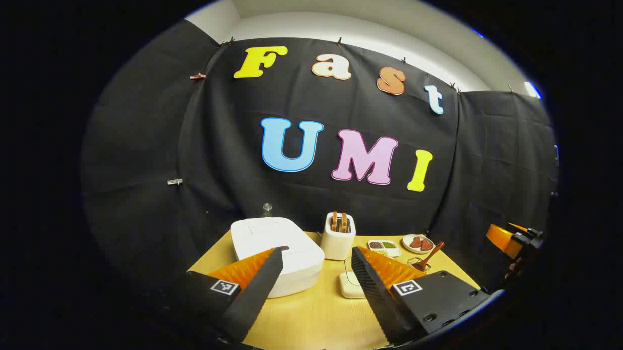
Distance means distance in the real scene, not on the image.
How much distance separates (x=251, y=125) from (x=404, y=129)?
847mm

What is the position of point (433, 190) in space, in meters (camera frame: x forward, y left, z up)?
(0.760, -0.739, -0.104)

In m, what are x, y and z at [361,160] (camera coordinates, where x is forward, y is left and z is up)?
(0.802, -0.258, 0.085)

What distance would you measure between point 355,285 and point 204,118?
3.859ft

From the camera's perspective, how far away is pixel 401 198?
0.80 m

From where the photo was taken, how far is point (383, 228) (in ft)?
2.67

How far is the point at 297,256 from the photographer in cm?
34.6

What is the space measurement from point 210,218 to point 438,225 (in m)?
1.39

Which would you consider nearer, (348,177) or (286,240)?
(286,240)

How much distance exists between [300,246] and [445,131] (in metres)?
1.09

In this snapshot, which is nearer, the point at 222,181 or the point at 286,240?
the point at 286,240

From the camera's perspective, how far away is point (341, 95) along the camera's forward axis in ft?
2.48

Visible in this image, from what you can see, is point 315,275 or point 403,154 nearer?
point 315,275

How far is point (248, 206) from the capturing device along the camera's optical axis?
82.8 cm

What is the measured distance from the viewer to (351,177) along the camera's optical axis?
0.82 meters

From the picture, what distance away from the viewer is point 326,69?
0.73m

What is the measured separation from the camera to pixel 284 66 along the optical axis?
73.6 cm

